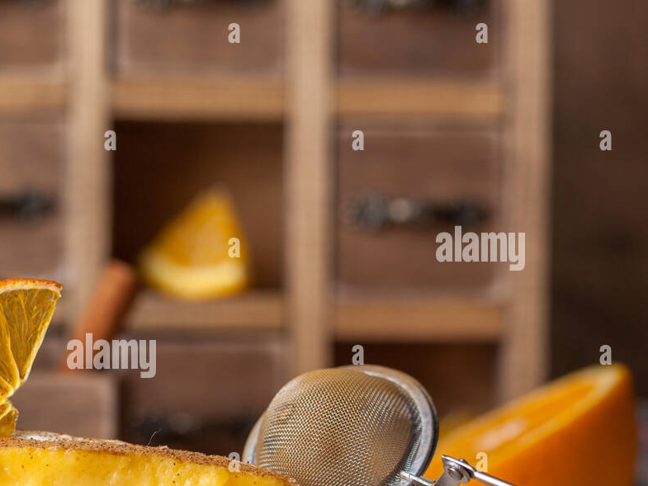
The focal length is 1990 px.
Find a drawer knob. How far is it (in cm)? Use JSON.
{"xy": [413, 211], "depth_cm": 72.2}
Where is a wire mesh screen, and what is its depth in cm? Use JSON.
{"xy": [340, 438], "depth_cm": 44.9}
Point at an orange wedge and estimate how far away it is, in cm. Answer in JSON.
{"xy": [546, 464], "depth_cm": 51.9}
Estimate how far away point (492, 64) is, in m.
0.73
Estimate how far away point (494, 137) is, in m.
0.73
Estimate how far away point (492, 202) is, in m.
0.73
